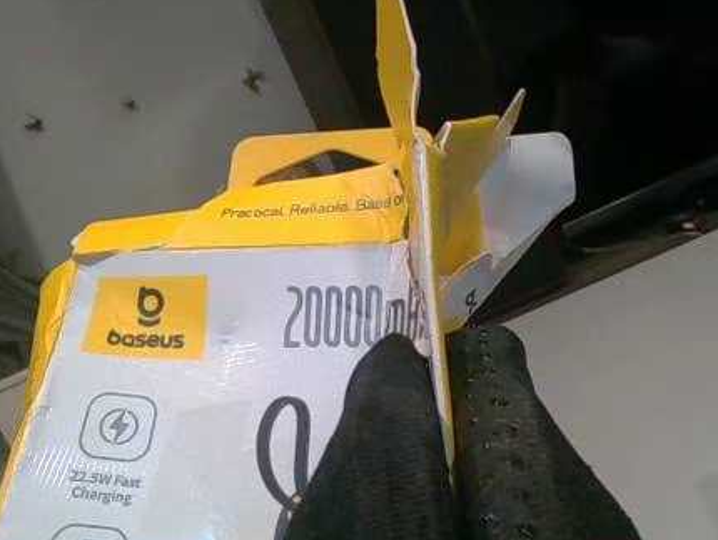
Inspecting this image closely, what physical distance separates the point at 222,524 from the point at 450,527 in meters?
0.07

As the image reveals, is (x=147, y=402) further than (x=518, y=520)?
Yes

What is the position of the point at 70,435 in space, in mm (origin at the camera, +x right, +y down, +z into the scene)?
(-57, 33, 134)

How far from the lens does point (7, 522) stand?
12.6cm

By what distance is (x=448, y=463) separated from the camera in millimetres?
68

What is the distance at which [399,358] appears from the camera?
82 mm

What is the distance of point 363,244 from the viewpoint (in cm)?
14.1

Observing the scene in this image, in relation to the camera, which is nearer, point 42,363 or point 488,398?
point 488,398

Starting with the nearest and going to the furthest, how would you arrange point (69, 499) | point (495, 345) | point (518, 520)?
point (518, 520)
point (495, 345)
point (69, 499)

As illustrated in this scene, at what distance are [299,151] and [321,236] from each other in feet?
0.09

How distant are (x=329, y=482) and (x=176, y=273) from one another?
0.09m

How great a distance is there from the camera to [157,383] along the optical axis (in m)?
0.14

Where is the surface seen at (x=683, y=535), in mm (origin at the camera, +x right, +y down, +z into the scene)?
(147, 120, 297)

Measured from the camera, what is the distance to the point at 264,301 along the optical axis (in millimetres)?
141

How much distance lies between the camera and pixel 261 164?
16.3cm

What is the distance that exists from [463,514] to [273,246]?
3.66 inches

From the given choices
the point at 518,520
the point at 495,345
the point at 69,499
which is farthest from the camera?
the point at 69,499

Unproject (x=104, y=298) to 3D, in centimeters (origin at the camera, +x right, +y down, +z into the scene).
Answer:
(-5.5, 0.6, 14.9)

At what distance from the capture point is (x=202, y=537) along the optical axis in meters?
0.12

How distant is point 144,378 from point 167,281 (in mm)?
21

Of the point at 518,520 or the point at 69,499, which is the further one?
the point at 69,499

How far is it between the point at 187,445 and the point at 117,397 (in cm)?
1.9

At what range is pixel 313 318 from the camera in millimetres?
137
